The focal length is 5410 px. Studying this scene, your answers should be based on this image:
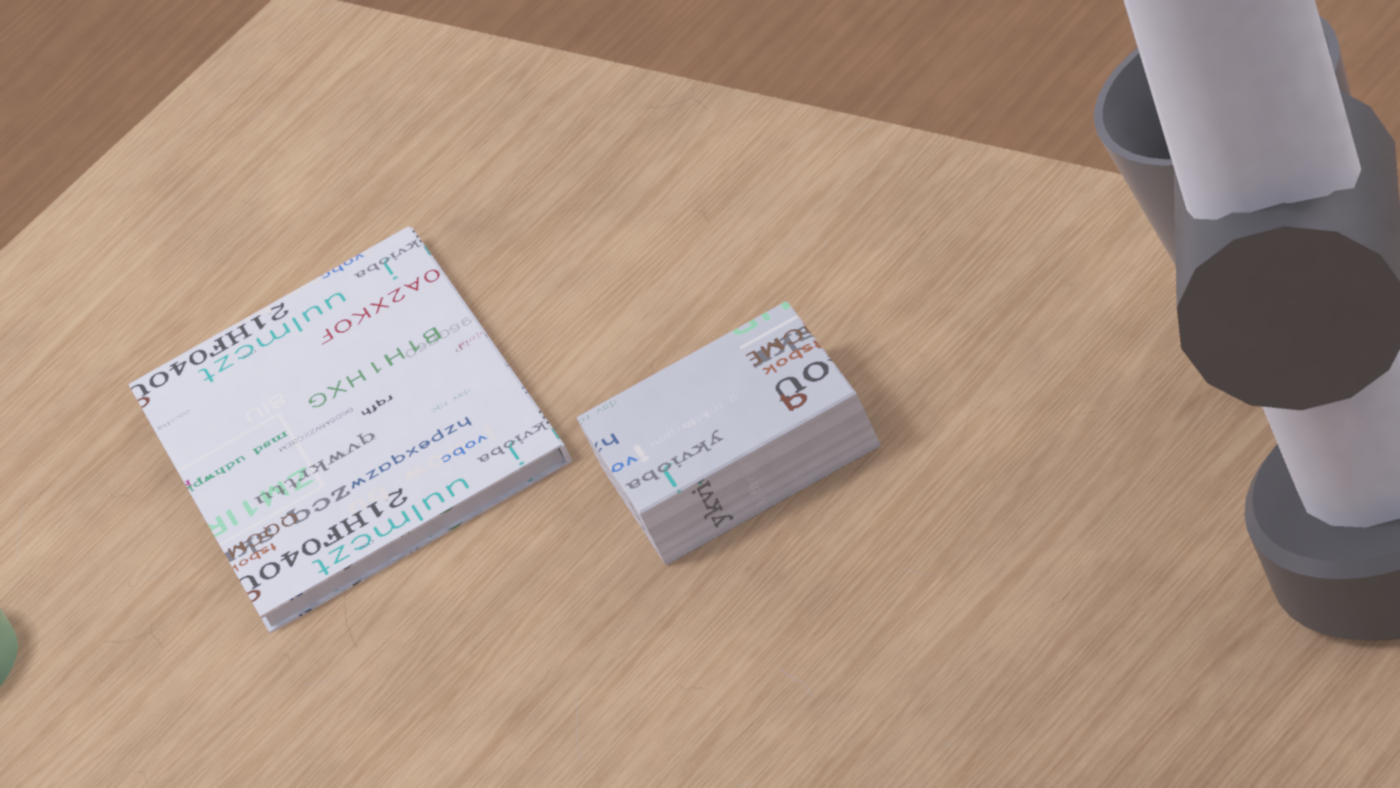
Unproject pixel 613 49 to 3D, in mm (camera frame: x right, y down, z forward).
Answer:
(-61, -244, 3828)

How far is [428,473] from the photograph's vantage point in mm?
1984

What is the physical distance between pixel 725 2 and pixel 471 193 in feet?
5.57

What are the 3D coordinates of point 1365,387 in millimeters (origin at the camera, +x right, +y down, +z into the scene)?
(207, -2, 1687)

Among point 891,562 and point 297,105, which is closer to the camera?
point 891,562

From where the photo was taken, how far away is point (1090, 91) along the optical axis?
3564mm

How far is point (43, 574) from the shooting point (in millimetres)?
2045

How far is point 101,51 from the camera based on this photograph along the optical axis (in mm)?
4103

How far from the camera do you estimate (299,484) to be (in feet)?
6.59

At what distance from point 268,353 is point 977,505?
34.9 cm

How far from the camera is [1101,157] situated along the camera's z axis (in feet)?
11.49

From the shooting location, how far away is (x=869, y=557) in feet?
6.11

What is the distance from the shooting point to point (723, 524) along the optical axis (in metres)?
1.90

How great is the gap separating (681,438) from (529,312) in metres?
0.16

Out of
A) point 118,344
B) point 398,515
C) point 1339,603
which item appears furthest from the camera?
point 118,344

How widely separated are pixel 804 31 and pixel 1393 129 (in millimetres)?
510

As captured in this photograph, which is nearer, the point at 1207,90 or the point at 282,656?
the point at 1207,90

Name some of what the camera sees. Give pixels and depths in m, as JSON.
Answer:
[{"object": "book", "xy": [346, 427], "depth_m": 2.027}]
